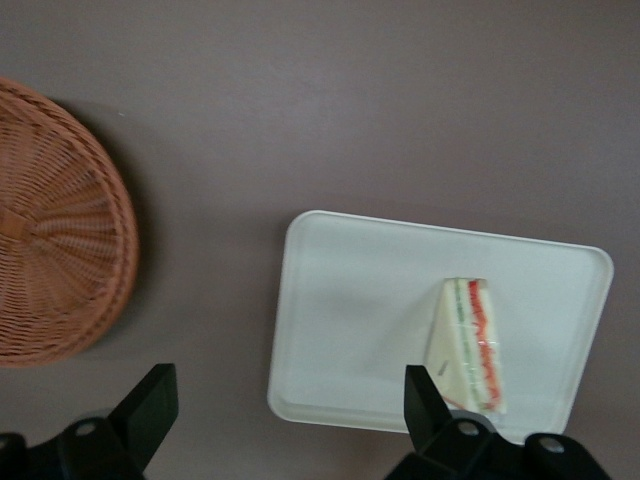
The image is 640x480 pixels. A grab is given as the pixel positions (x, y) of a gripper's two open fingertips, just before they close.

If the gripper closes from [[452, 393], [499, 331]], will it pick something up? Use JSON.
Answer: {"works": false, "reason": "slips"}

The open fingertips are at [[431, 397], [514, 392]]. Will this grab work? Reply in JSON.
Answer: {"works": true}

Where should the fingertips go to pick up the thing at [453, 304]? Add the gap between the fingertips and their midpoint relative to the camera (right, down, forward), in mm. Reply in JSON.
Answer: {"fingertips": [[431, 386], [513, 397]], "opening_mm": 89, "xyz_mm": [156, 153, 402]}

